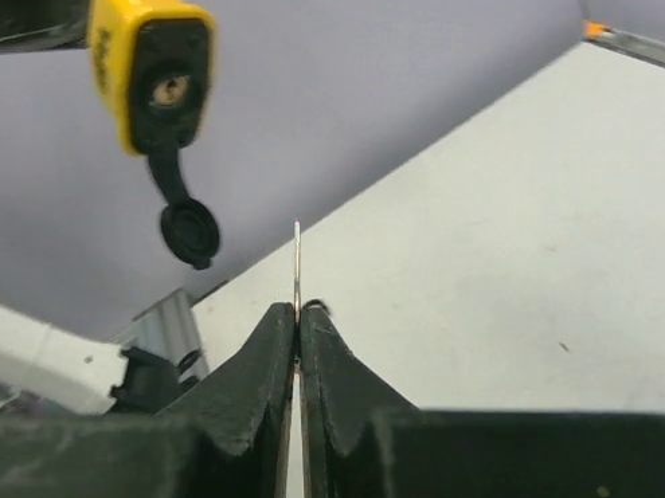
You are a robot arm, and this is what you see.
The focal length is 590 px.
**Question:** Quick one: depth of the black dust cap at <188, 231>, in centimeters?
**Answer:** 18.6

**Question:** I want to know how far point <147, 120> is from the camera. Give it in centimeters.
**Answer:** 17.2

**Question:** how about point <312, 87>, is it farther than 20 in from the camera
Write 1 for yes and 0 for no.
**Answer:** 1

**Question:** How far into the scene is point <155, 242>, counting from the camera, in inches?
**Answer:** 33.0

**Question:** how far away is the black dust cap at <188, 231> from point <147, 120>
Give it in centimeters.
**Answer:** 3.7

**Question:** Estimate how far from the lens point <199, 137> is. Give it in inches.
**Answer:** 30.7

